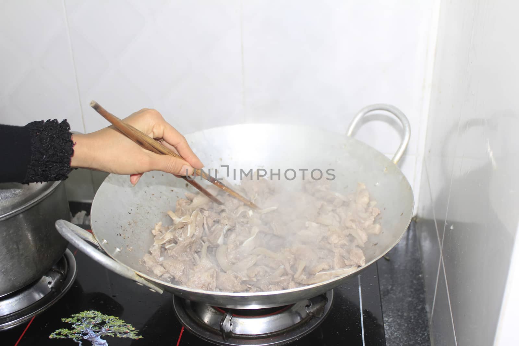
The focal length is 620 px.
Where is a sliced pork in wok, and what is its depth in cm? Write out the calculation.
Pixel: (263, 238)
Edges: (145, 255), (378, 224)
Size in pixels = √((378 - 145)² + (255 - 224)²) = 235 px
Real size ≈ 30.3 cm
Distance from the camera = focal length · real size / size in pixels = 620 · 30.3 / 235 = 79.9 cm
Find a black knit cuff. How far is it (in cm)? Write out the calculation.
Pixel: (49, 151)
Edges: (45, 181), (54, 119)
Size in pixels = √((54 - 45)² + (181 - 119)²) = 63 px
Real size ≈ 6.8 cm
Distance from the camera = focal length · real size / size in pixels = 620 · 6.8 / 63 = 66.9 cm
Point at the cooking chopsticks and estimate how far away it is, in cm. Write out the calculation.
Pixel: (166, 151)
Edges: (90, 104), (257, 208)
Size in pixels = √((257 - 90)² + (208 - 104)²) = 197 px
Real size ≈ 22.4 cm
Distance from the camera = focal length · real size / size in pixels = 620 · 22.4 / 197 = 70.5 cm
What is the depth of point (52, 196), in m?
0.809
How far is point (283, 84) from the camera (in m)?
0.992
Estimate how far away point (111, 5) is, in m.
0.995
